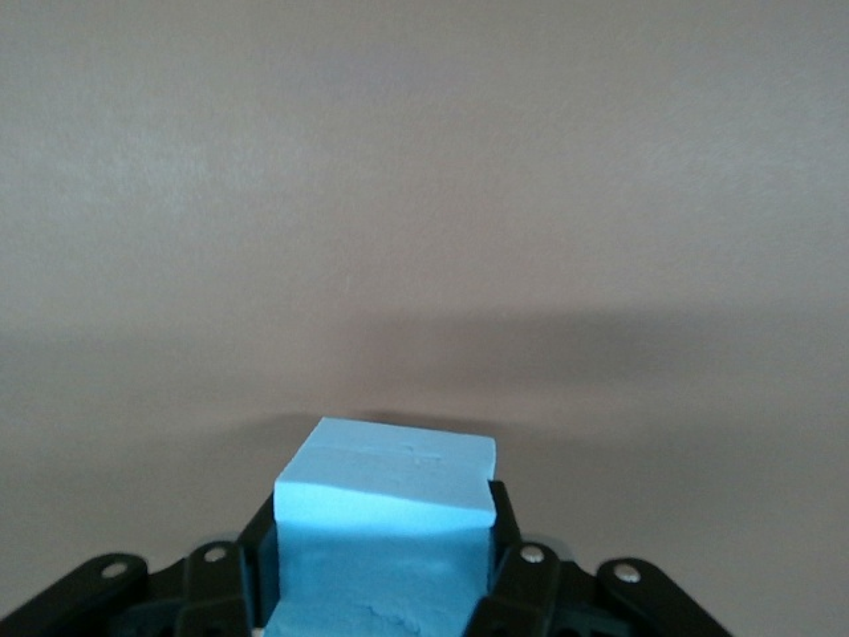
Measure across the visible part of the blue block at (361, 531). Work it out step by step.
Actual size ≈ 5.4 cm
Opposite edges: (277, 526), (489, 539)
Apparent size = sqrt((489 - 277)^2 + (539 - 526)^2) = 212 px
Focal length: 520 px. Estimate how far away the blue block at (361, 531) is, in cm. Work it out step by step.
Distance = focal length * actual size / apparent size = 520 * 5.4 / 212 = 13.2 cm
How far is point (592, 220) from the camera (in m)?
0.20
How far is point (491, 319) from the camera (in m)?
0.21
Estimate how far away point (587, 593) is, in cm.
10.8
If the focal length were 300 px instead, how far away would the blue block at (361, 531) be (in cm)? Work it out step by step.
Distance = focal length * actual size / apparent size = 300 * 5.4 / 212 = 7.6 cm
